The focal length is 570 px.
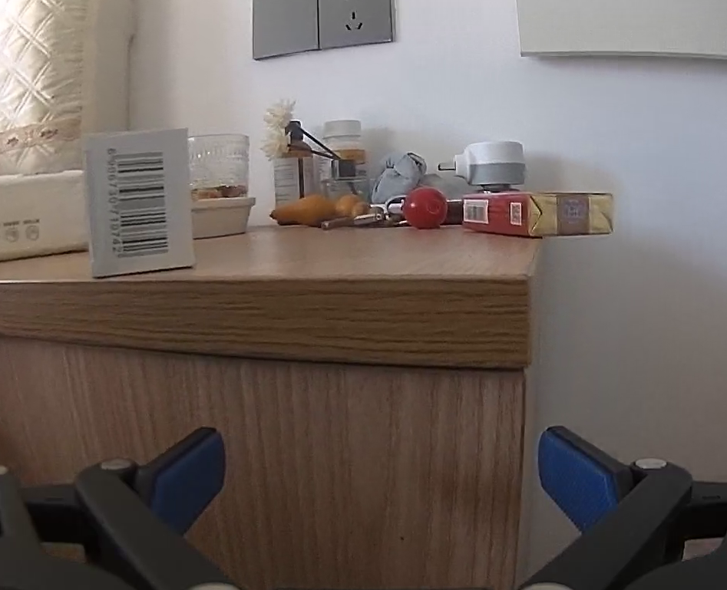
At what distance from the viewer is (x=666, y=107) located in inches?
20.46

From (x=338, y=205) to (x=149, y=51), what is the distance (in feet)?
1.316

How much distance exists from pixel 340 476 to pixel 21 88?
67.0 centimetres

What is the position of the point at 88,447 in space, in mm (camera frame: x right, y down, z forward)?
(-119, 66, 221)

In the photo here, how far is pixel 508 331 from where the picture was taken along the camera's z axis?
0.147 meters

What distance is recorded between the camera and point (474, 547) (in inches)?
6.62

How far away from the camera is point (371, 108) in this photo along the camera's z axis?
0.617 meters

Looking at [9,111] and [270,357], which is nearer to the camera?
[270,357]

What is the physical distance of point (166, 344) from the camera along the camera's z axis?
18.6cm

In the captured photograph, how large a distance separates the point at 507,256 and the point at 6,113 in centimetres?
68.3

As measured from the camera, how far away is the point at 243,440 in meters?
0.190

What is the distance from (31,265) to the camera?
0.292 meters

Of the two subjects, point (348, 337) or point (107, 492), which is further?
point (348, 337)

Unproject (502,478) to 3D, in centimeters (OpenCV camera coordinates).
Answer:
(4.1, 5.5, 16.1)

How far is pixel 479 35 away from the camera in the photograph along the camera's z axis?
56.6 centimetres

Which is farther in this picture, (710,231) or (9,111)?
(9,111)

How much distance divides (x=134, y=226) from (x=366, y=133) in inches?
18.42
